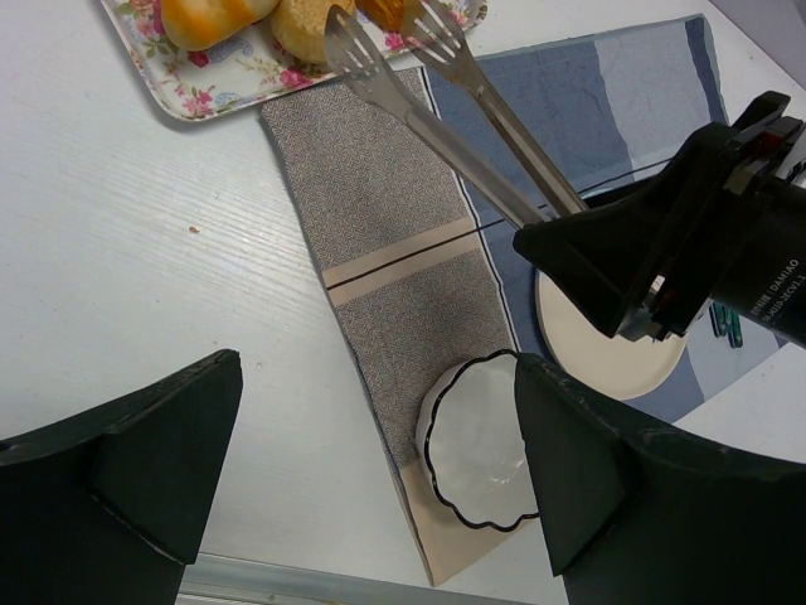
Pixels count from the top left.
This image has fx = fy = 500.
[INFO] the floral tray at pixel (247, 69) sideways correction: left: 10 cm
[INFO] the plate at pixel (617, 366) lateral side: right
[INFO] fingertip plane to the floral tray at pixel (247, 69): 28 cm
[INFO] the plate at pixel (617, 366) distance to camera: 49 cm
